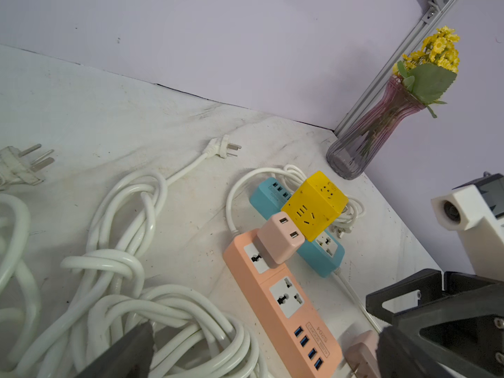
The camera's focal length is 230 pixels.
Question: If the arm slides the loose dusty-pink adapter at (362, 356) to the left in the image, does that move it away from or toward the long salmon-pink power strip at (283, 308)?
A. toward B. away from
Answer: A

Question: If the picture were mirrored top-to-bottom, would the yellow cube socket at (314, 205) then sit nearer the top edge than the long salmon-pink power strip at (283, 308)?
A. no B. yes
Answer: A

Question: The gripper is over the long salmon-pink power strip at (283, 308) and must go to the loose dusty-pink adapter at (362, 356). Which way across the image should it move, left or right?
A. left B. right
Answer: B

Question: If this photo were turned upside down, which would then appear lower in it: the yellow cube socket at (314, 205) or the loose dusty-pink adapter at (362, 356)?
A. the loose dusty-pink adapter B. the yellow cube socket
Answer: B

